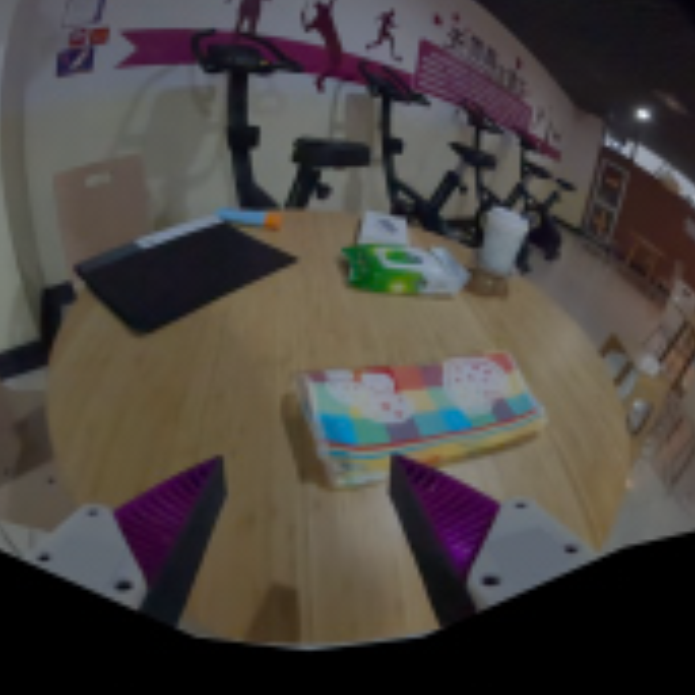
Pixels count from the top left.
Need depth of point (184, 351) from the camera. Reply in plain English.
Along the camera's viewing axis, point (184, 351) is 14.9 in out.
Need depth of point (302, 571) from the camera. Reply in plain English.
Along the camera's viewing axis, point (302, 571) is 8.8 in out.
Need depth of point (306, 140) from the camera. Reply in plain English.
Along the camera's viewing axis, point (306, 140) is 42.4 in out.
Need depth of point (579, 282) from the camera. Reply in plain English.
Along the camera's viewing axis, point (579, 282) is 143.6 in out.
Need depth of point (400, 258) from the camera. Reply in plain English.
Along the camera's viewing axis, point (400, 258) is 23.5 in out.
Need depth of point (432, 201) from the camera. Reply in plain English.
Along the camera's viewing axis, point (432, 201) is 79.9 in out.
